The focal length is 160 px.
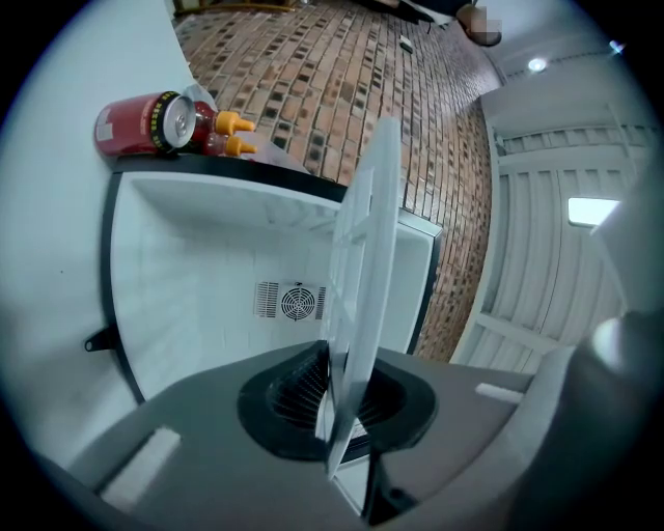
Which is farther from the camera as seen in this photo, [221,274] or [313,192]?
[221,274]

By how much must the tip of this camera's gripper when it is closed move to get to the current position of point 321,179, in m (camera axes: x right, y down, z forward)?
(-0.018, -0.138, 0.035)

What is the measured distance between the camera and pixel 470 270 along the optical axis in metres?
0.871

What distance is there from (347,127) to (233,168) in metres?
0.558

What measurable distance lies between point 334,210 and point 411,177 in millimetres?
631

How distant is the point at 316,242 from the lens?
1.156ft

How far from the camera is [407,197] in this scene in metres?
0.593

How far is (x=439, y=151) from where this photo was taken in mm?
619

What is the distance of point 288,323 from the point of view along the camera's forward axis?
36.4 cm

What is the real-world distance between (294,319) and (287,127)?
0.591 metres

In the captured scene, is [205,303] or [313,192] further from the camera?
[205,303]

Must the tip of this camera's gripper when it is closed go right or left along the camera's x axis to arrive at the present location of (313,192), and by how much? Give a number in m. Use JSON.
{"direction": "left", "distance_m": 0.025}

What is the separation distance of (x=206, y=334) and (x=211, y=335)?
0.035ft

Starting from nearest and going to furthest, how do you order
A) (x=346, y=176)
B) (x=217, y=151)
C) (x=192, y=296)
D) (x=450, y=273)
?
(x=217, y=151) → (x=192, y=296) → (x=346, y=176) → (x=450, y=273)

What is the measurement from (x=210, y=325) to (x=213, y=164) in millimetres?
353

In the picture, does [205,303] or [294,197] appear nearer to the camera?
[294,197]

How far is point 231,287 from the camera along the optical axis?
1.018 ft

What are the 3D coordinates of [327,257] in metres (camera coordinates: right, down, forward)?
(-0.010, -0.015, 0.369)

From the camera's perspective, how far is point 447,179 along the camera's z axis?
0.664 meters

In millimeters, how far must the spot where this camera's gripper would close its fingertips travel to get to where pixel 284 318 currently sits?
288

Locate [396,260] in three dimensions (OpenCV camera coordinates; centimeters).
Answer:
(11.3, -0.5, 25.8)

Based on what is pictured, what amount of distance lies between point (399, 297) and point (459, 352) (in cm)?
156.0

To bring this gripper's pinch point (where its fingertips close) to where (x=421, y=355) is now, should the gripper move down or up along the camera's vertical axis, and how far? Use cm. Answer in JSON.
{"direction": "down", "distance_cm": 54.2}

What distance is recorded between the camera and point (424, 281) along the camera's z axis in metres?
0.219

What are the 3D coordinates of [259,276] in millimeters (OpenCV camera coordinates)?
(-159, 28, 327)

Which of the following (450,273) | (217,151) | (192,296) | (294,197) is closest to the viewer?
(294,197)

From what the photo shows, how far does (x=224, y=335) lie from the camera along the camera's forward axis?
0.316 meters
